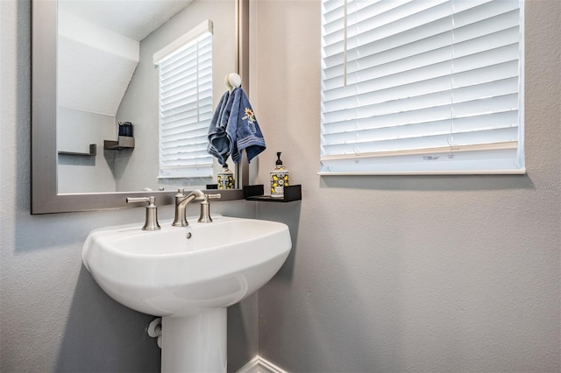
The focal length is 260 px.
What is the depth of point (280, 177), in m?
1.133
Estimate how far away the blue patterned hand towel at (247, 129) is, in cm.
110.9
